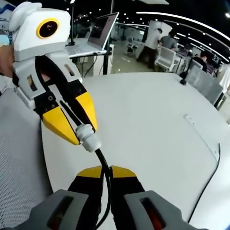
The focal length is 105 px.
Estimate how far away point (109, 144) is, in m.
0.285
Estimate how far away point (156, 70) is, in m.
2.502
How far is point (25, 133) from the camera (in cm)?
24.8
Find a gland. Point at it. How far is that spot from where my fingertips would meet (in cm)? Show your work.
Where the fingertips would meet: at (106, 163), depth: about 12.5 cm
Gland: at (88, 137), depth: about 11.2 cm
Forward = object depth - fingertip depth = 11.2 - 12.5 = -1.3 cm
Right of the fingertips: about -2.0 cm
Down from the fingertips: about -3.8 cm
Straight-line distance = sqrt(forward^2 + right^2 + down^2) = sqrt((-1.3)^2 + (-2.0)^2 + (-3.8)^2) = 4.5 cm
